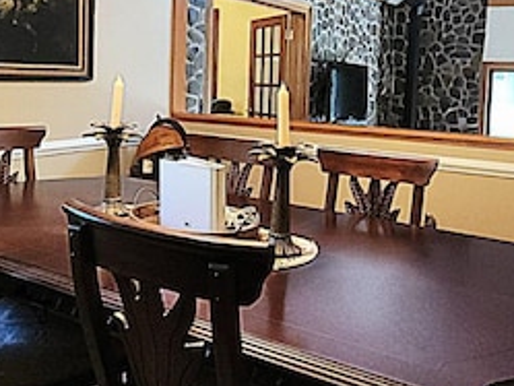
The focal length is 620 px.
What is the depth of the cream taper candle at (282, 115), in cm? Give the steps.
Edge pixels: (283, 83), (283, 148)
Actual size ≈ 17.5 cm
Size in the image = 148 − 83 = 65 px
Depth = focal length × actual size / size in the image = 620 × 17.5 / 65 = 166.9 cm
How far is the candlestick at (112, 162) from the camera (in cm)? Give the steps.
Edge pixels: (109, 124), (109, 209)
Actual size ≈ 28.7 cm
Size in the image = 209 − 124 = 85 px
Depth = focal length × actual size / size in the image = 620 × 28.7 / 85 = 209.3 cm
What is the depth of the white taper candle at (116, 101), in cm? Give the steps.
Edge pixels: (120, 76), (114, 128)
Actual size ≈ 17.3 cm
Size in the image = √((120 − 114)² + (128 − 76)²) = 52 px
Depth = focal length × actual size / size in the image = 620 × 17.3 / 52 = 206.3 cm
